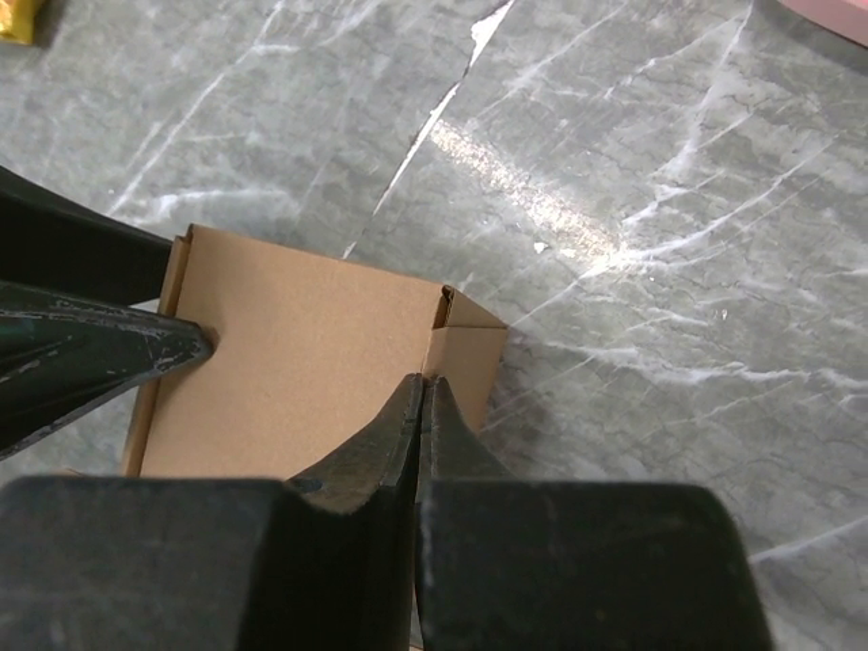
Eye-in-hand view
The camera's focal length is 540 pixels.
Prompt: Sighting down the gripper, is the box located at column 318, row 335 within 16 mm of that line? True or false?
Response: False

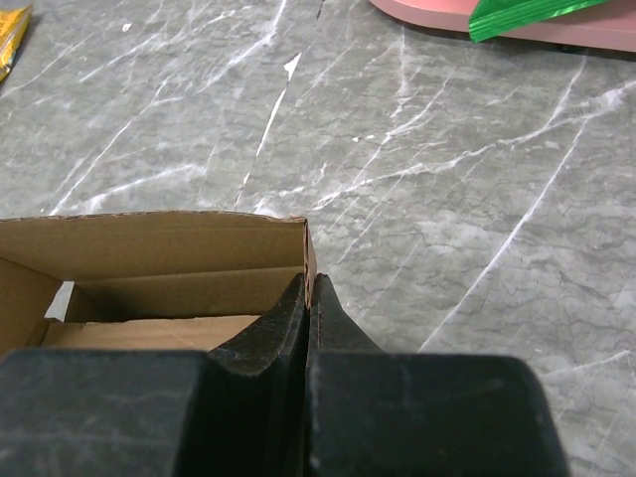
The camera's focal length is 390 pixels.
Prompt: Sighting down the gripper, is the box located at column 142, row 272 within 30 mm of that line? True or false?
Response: False

